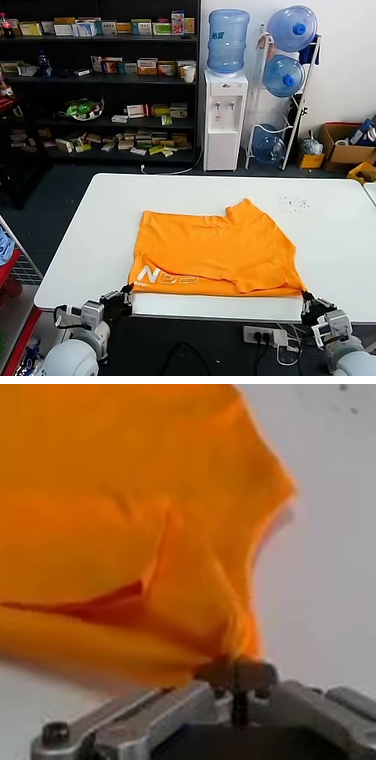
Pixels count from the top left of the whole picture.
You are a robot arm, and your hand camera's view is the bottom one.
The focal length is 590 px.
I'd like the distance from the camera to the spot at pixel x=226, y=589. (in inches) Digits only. 11.0
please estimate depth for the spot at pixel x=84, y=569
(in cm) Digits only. 28.1
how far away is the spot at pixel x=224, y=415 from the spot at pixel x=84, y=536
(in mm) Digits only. 164
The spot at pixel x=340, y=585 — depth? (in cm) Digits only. 32.7
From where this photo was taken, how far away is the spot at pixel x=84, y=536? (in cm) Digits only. 29.7
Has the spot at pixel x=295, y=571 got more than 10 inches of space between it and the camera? Yes
